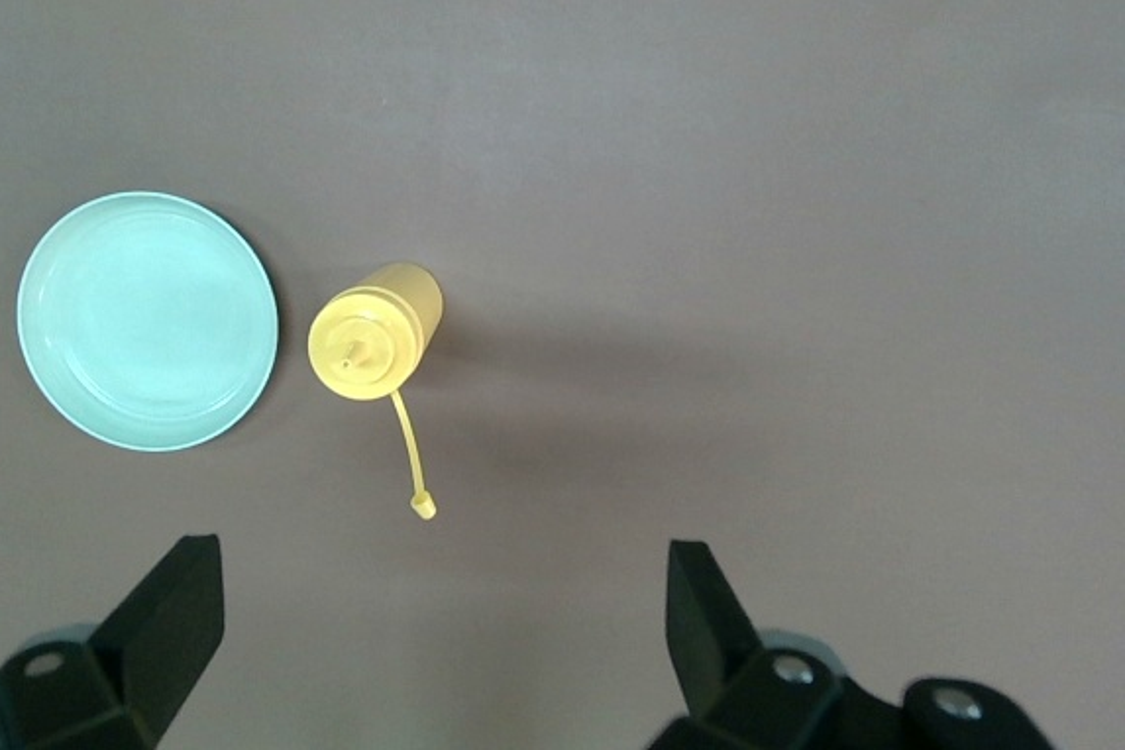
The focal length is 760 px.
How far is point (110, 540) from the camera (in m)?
0.615
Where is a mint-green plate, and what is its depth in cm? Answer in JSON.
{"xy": [146, 299], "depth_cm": 58.4}
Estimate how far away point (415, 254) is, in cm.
58.5
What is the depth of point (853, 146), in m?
0.572
